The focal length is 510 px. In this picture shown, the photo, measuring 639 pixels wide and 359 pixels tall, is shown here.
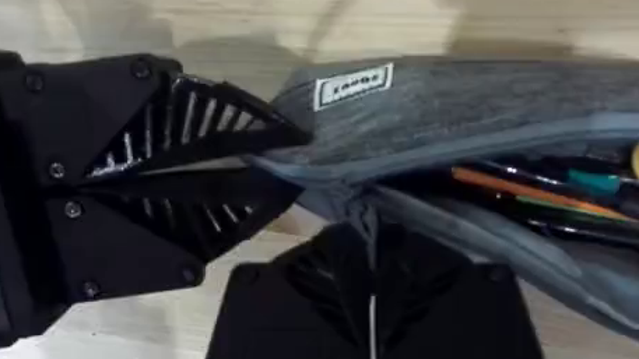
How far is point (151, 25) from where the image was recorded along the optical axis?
0.965 feet

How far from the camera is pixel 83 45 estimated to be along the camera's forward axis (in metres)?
0.308

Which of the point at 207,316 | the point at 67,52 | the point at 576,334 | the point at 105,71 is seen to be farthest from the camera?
the point at 207,316

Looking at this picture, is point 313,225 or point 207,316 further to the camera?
point 207,316

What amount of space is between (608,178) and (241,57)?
0.637ft

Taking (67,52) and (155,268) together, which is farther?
(67,52)

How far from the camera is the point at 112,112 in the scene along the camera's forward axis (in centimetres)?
18.3

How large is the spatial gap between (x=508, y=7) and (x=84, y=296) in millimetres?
223

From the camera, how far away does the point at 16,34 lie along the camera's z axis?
0.317m

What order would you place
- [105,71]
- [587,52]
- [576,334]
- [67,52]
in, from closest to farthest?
[105,71]
[587,52]
[576,334]
[67,52]

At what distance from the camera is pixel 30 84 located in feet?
0.586

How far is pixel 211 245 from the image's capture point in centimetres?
20.4

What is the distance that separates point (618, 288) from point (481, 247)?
5.9 cm

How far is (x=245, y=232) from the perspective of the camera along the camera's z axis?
207mm

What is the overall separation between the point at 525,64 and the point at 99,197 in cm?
17.4

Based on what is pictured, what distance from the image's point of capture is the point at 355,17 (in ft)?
0.866

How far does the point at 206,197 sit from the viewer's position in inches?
8.00

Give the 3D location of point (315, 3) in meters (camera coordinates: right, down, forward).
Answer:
(-0.002, -0.090, 0.268)

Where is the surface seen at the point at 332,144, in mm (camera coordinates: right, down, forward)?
(5, -14, 201)

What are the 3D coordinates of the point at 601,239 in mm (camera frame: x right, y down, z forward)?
(132, 28, 226)

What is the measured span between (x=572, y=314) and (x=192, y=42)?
25.8 centimetres

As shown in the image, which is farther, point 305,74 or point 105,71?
point 305,74

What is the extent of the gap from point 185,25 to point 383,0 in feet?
0.358
